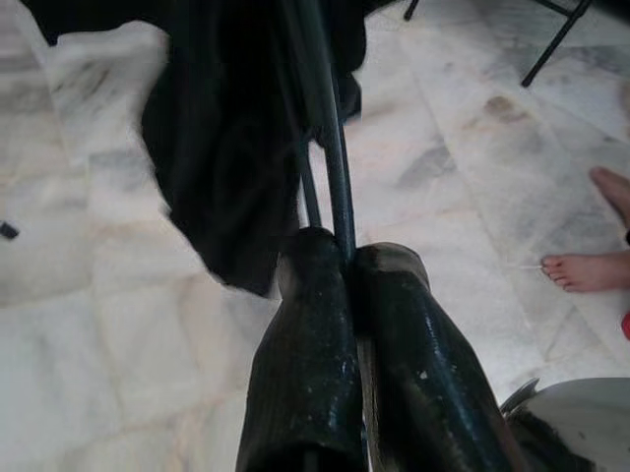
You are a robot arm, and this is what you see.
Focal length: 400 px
Seen from the camera, the surface at (468, 138) lies at a depth of 1029 mm.
Seen from the camera, the surface at (579, 364) lies at a depth of 843 mm.
Seen from the camera, the surface at (351, 250) lies at a depth of 87 mm.
